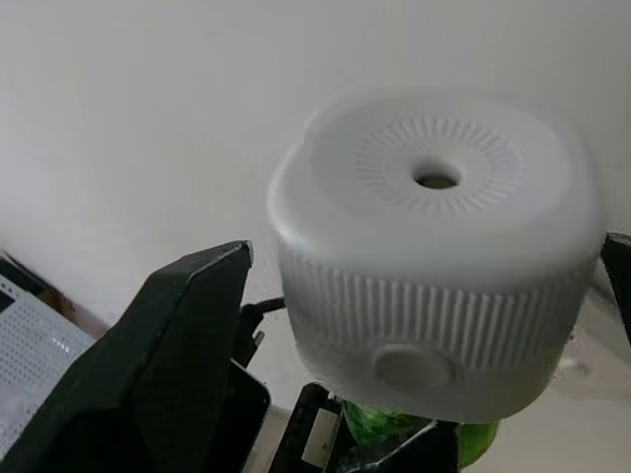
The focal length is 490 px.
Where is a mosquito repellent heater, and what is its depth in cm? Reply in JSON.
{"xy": [435, 255], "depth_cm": 7.4}
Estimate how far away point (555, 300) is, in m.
0.078
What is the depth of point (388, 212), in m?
0.082
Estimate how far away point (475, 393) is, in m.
0.086
